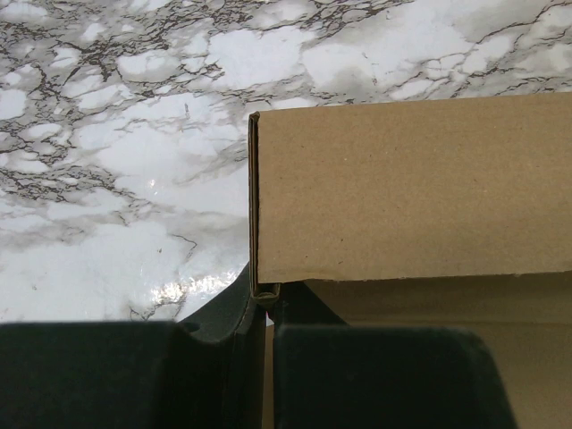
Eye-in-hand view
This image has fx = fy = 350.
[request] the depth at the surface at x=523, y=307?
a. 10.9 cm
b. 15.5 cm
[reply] b. 15.5 cm
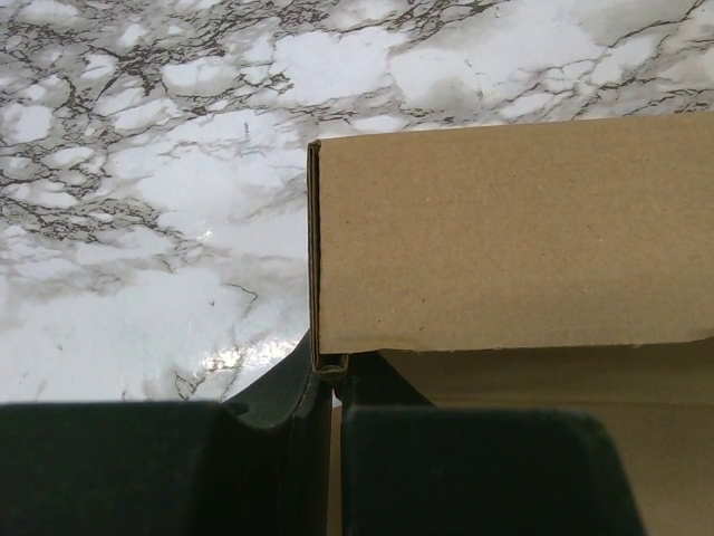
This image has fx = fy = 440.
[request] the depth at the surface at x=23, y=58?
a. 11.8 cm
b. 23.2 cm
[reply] b. 23.2 cm
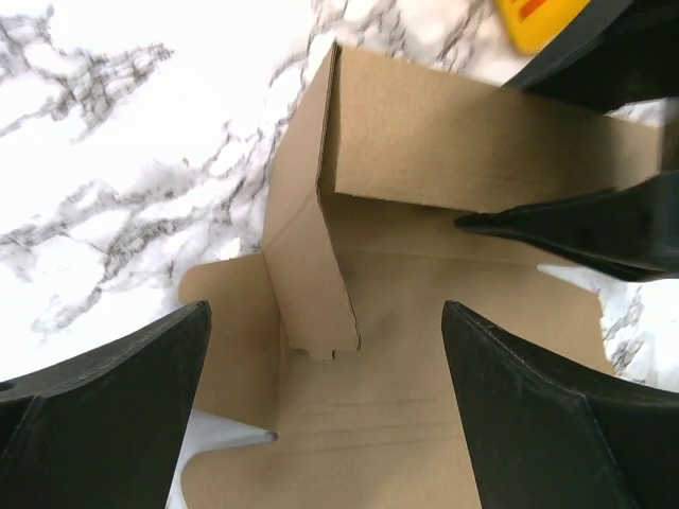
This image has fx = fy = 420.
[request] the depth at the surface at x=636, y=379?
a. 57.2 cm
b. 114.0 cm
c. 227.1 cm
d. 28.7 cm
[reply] d. 28.7 cm
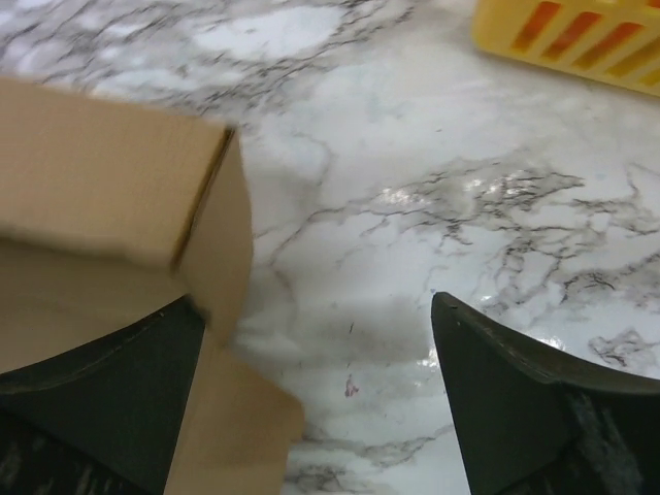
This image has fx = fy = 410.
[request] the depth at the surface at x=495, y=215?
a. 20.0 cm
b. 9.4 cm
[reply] a. 20.0 cm
